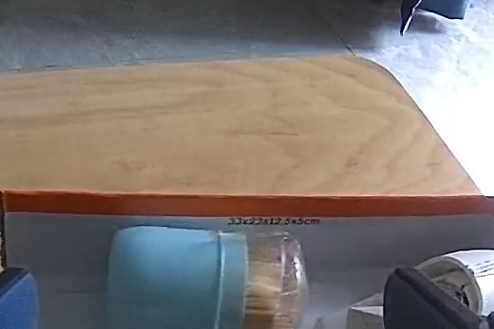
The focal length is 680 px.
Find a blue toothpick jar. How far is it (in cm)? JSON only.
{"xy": [203, 290], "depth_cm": 22.5}
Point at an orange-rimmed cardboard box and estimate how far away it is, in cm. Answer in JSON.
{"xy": [262, 206], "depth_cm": 26.5}
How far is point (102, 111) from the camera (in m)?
0.355
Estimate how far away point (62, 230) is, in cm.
25.1
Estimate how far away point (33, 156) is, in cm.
32.2
